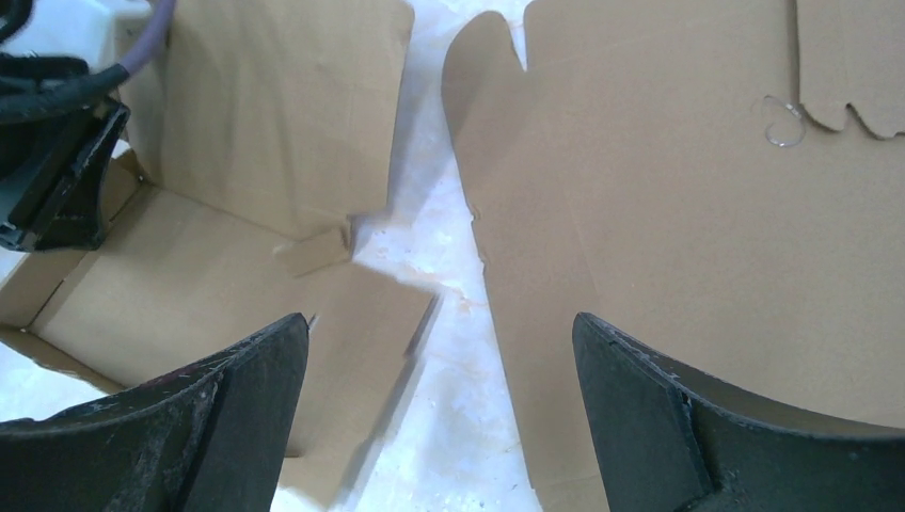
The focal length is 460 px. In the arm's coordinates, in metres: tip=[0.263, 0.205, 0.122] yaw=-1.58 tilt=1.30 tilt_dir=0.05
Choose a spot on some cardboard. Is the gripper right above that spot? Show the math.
Cardboard: pixel (708, 235)
Spot straight below the gripper: (485, 382)
Gap right in the image ~ 0.127 m
Gap up in the image ~ 0.075 m
Image right, in the arm's axes = (cos(yaw), sin(yaw)) = (cos(-1.58), sin(-1.58)) = (-0.009, -1.000)
Image up, in the arm's axes = (-sin(yaw), cos(yaw)) = (1.000, -0.009)
Move = gap right * image right + gap up * image up = 0.127 * (-0.009, -1.000) + 0.075 * (1.000, -0.009) = (0.074, -0.128) m
Goal = tip + move = (0.263, 0.205) + (0.074, -0.128) = (0.337, 0.077) m
Length of the move = sqrt(0.074**2 + (-0.128)**2) = 0.148 m
Lined up (within 0.02 m)? 0.148 >= 0.02, so no
